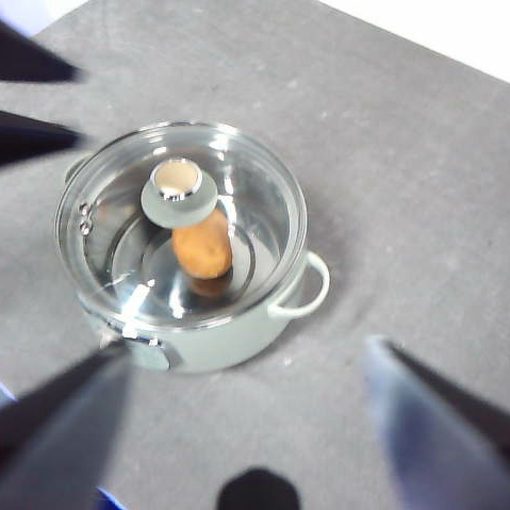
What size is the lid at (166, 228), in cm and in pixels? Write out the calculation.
Actual size ≈ 23.9 cm
Edge pixels: (62, 255), (302, 195)
Size in the image = √((302 − 62)² + (255 − 195)²) = 247 px
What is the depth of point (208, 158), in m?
0.527
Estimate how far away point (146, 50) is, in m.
0.815
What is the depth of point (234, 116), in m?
0.727
